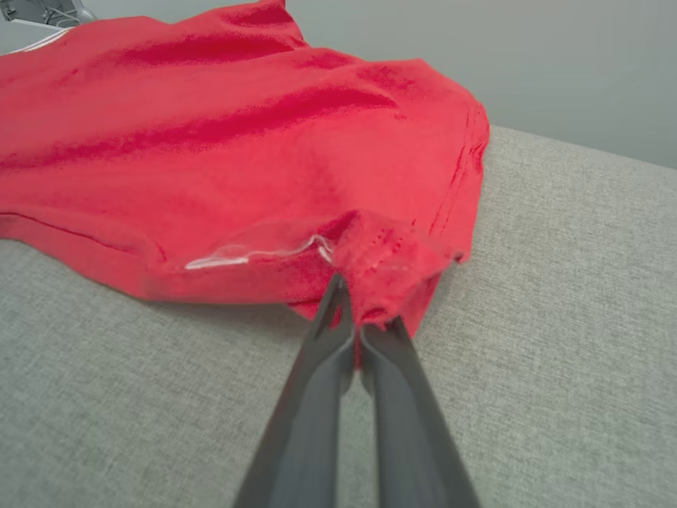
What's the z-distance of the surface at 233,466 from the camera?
12.9cm
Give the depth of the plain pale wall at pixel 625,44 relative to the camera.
33.3cm
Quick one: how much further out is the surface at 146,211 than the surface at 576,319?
2.5cm
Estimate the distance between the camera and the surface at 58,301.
16.5cm
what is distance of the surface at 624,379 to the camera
14.8cm
